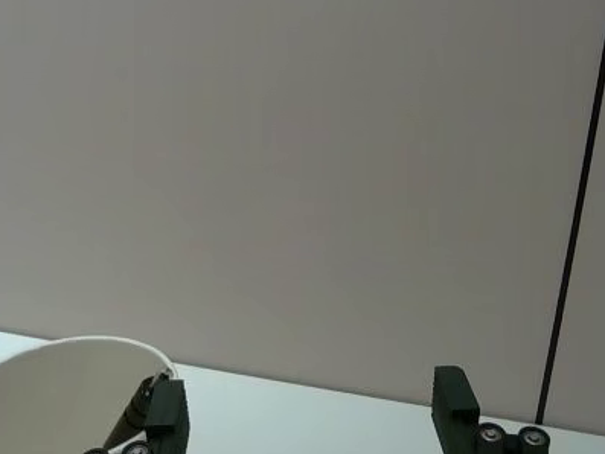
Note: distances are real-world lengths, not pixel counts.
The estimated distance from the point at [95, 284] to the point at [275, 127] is 20.1 cm.
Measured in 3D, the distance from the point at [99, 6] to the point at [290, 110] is 14.0 cm.
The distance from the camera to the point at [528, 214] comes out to 35.9 cm.
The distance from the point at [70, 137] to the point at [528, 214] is 31.1 cm.
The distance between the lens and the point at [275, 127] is 38.0 cm.
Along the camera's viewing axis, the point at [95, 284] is 46.8 cm out.
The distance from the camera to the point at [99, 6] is 37.9 cm.
